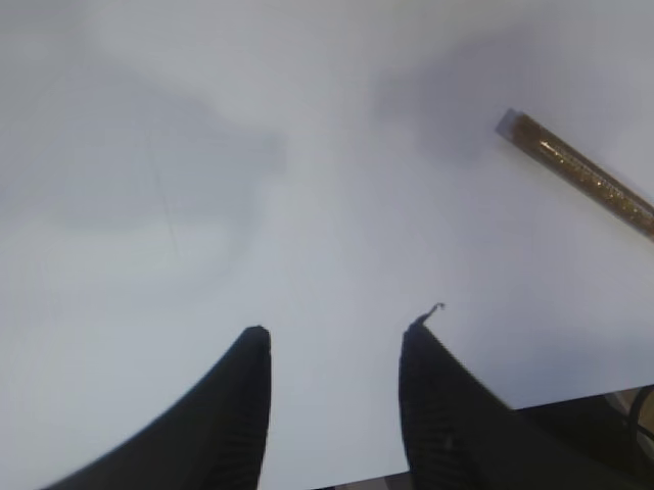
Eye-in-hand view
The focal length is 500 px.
<question>How far does the point at (118, 225) lie from the point of view of this shot, in mm? A rough figure will do.</question>
<answer>252mm.</answer>
<question>distance from camera to the point at (150, 204), in mm? A rough figure will do.</question>
<answer>252mm.</answer>
<question>At what distance from the camera does the point at (340, 229) appear, in mm? A rough figure will do.</question>
<answer>264mm.</answer>
<question>Check: the point at (320, 373) nearer than 400mm to camera? (yes/no)</question>
<answer>Yes.</answer>
